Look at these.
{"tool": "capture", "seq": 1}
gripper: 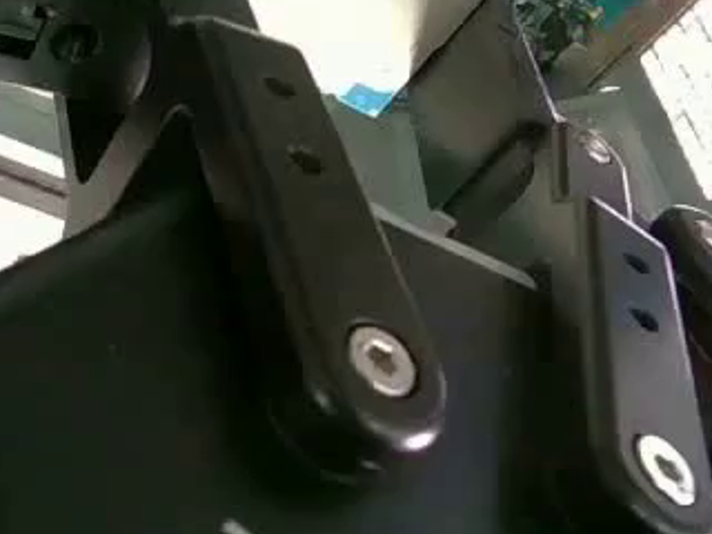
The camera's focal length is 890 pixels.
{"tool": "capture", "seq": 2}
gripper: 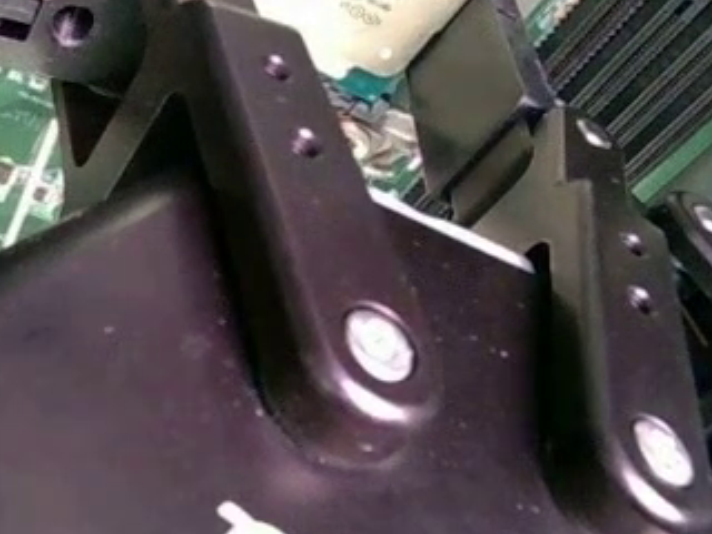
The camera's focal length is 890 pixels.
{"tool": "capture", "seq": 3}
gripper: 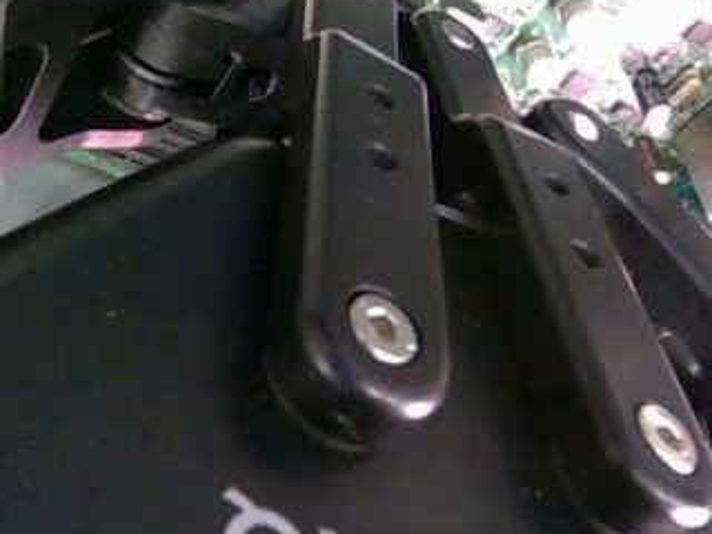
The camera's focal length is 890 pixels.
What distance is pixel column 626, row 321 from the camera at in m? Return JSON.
{"estimate_m": 0.10}
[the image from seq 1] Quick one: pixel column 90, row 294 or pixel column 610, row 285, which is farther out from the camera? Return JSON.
{"estimate": "pixel column 610, row 285"}
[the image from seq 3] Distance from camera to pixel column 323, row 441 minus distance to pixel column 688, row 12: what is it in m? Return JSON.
{"estimate_m": -0.13}
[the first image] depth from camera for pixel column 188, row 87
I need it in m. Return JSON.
{"estimate_m": 0.10}
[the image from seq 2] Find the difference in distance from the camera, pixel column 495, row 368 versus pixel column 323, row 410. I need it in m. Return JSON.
{"estimate_m": 0.02}
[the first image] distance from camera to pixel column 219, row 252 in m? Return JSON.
{"estimate_m": 0.09}
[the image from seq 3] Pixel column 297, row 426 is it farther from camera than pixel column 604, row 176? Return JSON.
{"estimate": false}
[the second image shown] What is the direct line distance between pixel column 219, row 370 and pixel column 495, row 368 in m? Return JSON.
{"estimate_m": 0.03}
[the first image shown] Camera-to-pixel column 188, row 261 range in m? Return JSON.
{"estimate_m": 0.08}
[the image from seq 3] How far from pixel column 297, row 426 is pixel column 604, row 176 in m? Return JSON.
{"estimate_m": 0.07}
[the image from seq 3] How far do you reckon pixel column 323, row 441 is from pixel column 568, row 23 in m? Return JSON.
{"estimate_m": 0.15}
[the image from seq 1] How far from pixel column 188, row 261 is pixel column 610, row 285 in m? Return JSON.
{"estimate_m": 0.05}
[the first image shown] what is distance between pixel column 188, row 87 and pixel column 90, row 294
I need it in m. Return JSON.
{"estimate_m": 0.03}
